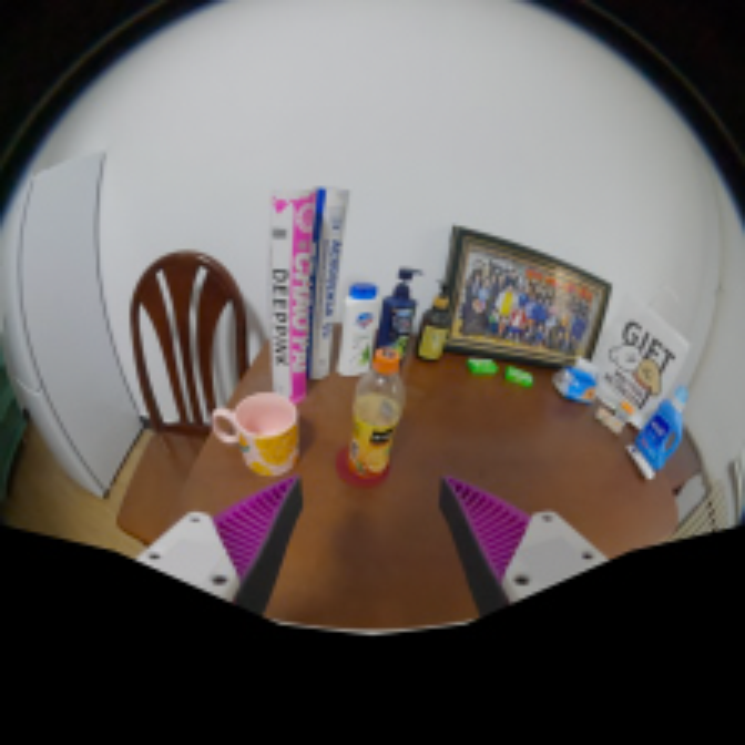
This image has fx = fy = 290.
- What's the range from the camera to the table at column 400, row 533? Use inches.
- 14.5 inches.
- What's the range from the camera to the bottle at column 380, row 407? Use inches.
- 13.4 inches.
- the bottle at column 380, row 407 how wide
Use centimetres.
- 5.7 centimetres.
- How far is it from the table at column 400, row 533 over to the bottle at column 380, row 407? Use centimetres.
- 19.4 centimetres.
